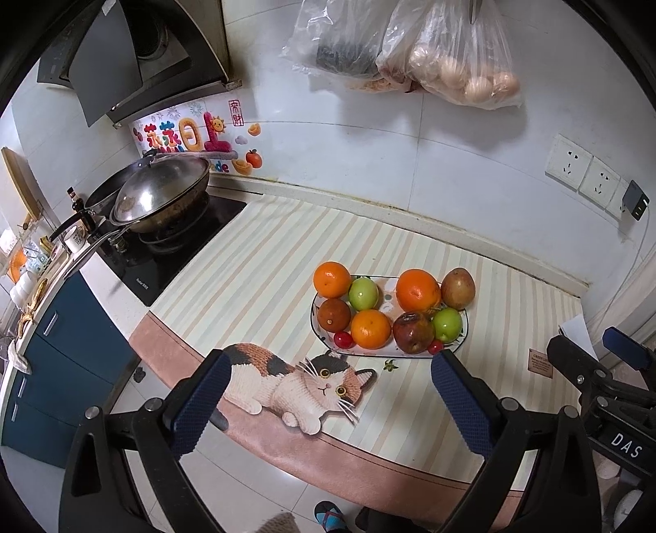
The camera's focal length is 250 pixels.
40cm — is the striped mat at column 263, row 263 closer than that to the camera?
no
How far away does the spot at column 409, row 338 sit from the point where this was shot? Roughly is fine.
34cm
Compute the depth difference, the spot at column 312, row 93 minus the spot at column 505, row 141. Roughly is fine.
10cm
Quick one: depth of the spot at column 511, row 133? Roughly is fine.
30cm
